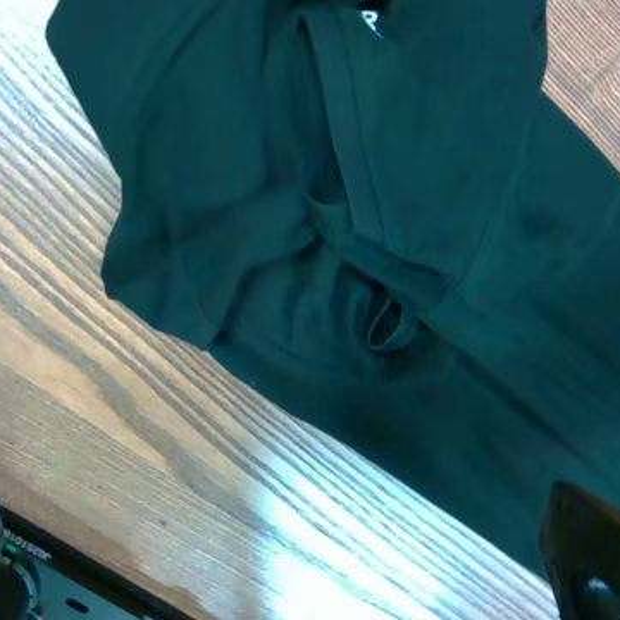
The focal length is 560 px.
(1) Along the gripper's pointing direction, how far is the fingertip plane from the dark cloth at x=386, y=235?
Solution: About 18.9 cm.
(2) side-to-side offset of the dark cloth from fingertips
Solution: 5.4 cm to the right.
